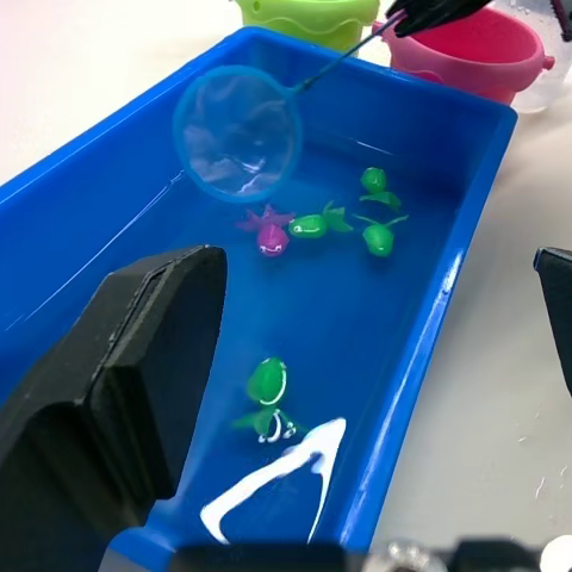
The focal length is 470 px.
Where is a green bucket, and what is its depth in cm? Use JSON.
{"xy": [331, 24], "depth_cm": 33.2}
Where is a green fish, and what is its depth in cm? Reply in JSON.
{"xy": [379, 238], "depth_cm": 27.2}
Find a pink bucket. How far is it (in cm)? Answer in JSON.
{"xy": [467, 62], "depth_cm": 31.9}
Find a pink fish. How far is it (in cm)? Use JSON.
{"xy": [271, 237], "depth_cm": 26.5}
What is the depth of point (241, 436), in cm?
19.9
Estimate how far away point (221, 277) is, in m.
0.096
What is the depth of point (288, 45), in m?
0.317
